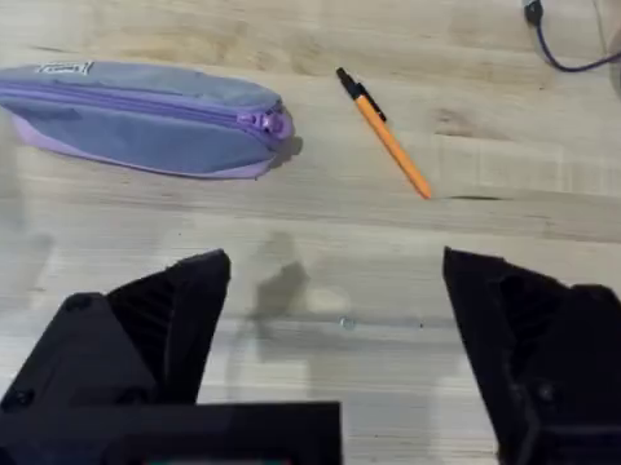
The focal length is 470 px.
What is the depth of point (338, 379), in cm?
41.0
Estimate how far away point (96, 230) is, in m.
0.41
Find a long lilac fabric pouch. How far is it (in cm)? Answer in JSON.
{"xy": [155, 118], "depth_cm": 33.4}
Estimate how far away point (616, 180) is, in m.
0.46
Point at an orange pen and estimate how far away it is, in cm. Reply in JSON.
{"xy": [371, 111], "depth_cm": 43.3}
